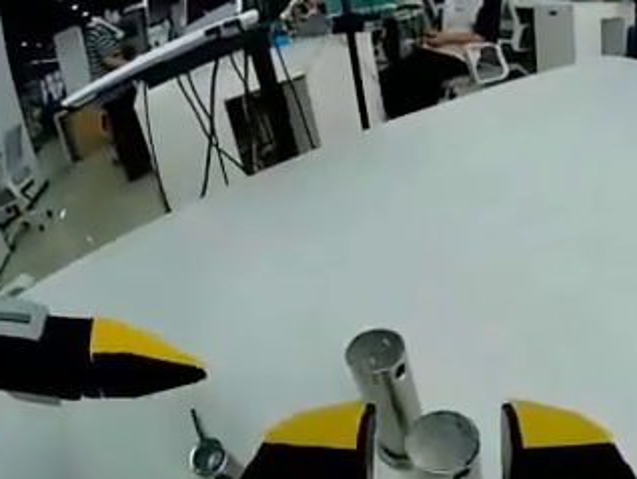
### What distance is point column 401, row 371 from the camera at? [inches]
5.1 inches

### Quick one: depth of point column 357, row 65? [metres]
1.686 metres

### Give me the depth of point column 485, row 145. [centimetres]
40.9 centimetres

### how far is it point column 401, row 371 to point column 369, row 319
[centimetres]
11.0 centimetres

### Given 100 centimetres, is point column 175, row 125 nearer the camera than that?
no

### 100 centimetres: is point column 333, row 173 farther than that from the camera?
no

